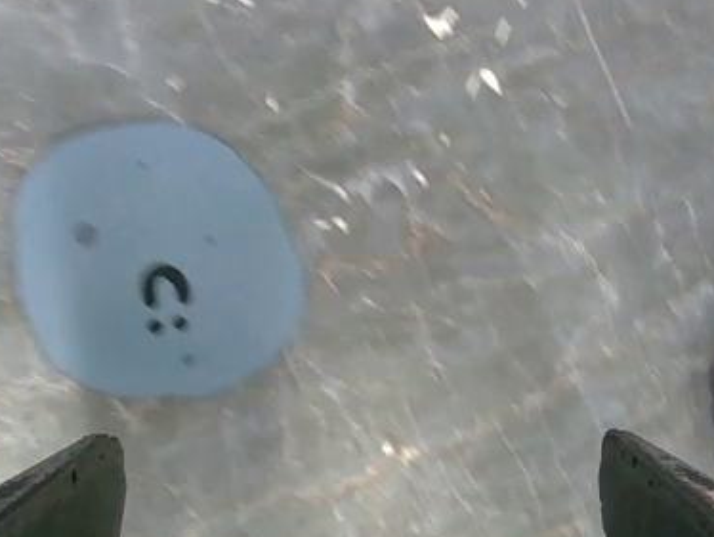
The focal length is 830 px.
For my lab report, what is the width of the blue-grey round coaster at column 161, row 270? No need to be exact. Tell me briefly.
0.08 m, roughly.

